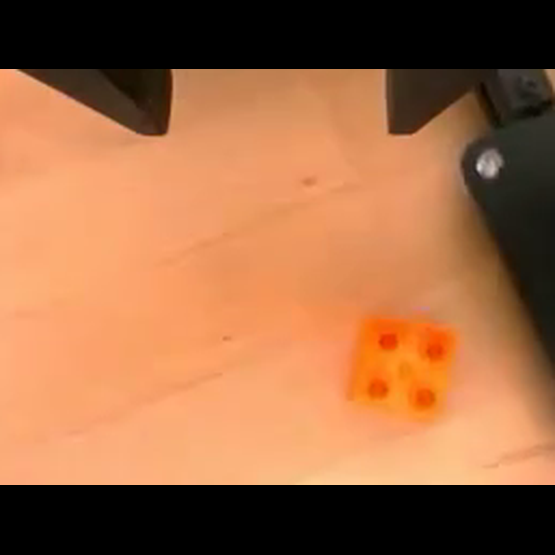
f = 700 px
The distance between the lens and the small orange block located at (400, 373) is 253 mm.
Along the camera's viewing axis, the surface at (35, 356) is 280 mm out.
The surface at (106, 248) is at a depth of 285 mm.
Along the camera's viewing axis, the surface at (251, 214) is 283 mm out.
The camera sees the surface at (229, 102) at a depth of 291 mm.
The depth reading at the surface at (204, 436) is 271 mm.
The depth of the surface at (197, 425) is 272 mm.
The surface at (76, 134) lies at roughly 293 mm from the camera.
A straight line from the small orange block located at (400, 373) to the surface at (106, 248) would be 125 mm long.
